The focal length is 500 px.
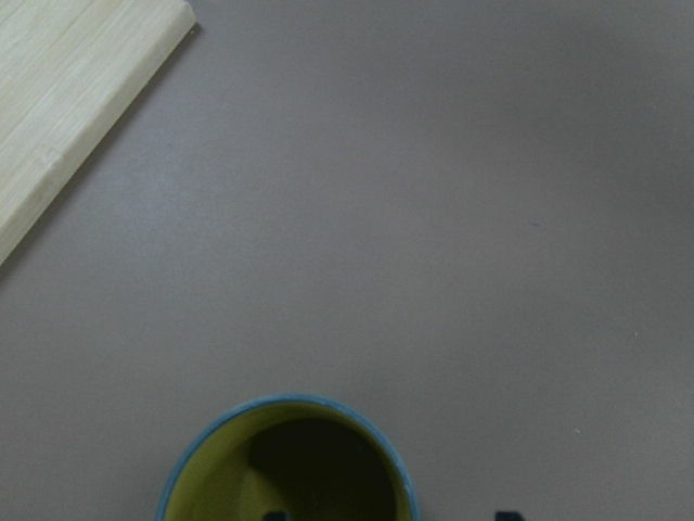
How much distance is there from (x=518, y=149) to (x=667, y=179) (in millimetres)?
89

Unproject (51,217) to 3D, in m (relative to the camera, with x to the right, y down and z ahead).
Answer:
(-0.181, -0.025, 0.306)

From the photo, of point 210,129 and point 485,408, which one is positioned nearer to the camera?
point 485,408

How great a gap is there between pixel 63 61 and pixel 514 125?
297 millimetres

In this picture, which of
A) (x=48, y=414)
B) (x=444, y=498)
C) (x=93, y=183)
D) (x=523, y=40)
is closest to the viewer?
(x=444, y=498)

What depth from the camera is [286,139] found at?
321 mm

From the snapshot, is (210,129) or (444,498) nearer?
(444,498)

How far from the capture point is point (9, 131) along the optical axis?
1.014 ft

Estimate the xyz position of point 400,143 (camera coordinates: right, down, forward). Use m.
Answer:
(0.033, -0.073, 0.318)

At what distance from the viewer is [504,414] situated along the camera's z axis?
0.843 feet

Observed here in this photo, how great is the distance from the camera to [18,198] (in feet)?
0.957

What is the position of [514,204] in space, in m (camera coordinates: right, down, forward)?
(0.099, -0.032, 0.300)

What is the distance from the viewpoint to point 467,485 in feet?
0.805

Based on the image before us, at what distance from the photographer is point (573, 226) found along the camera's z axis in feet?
0.962

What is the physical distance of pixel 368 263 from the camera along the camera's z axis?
289mm

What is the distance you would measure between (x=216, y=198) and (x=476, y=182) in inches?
6.27

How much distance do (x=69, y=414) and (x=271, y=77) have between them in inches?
9.37

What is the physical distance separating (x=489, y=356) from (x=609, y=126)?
0.560 feet

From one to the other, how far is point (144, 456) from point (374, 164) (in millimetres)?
208

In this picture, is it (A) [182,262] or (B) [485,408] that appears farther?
(A) [182,262]

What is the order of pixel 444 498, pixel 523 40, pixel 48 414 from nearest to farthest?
pixel 444 498
pixel 48 414
pixel 523 40

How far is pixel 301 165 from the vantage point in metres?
0.314

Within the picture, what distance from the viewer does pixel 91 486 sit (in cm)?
25.0
